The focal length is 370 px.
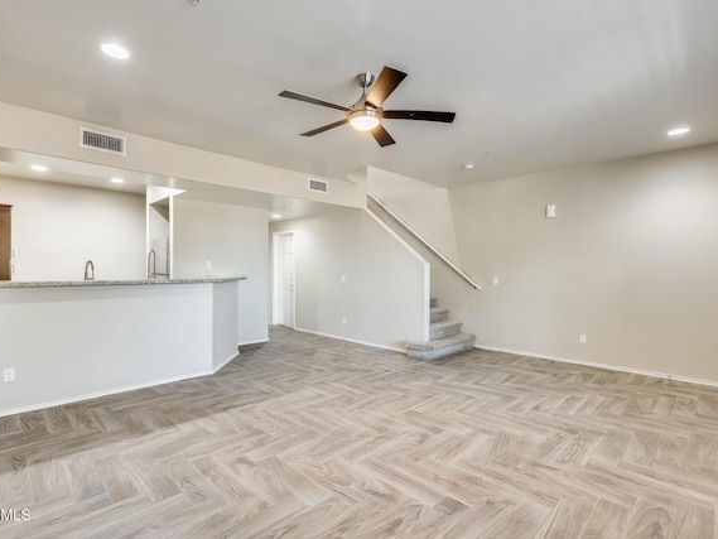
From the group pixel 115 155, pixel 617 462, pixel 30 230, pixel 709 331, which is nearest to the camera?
pixel 617 462

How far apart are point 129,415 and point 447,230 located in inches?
214

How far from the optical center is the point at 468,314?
21.0 feet

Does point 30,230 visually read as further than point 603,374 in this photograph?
Yes

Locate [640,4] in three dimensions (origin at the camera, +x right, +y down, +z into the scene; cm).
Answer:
(153, -144, 208)

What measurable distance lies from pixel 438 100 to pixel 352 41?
42.1 inches

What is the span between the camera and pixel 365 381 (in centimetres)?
434

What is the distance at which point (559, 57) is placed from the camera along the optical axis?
255cm

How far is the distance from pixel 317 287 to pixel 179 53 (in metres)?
5.25

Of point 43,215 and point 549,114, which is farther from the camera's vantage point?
point 43,215

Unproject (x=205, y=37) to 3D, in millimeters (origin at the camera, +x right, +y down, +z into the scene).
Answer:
(-959, -1442, 2262)

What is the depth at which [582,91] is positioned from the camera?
120 inches

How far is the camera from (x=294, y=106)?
3.20m

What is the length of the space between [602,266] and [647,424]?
237 cm

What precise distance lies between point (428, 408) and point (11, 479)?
3.10 m

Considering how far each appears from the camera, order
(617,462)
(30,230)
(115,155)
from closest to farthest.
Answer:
(617,462)
(115,155)
(30,230)

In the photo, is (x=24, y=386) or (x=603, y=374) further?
(x=603, y=374)

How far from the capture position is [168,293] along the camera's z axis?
13.4 ft

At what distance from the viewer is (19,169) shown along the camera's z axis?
17.2 ft

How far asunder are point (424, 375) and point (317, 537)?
2.99 m

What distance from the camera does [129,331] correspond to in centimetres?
382

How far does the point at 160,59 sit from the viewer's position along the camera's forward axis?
2.49m

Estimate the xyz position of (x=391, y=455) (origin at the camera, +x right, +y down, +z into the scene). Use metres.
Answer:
(0.23, 1.32, 2.64)
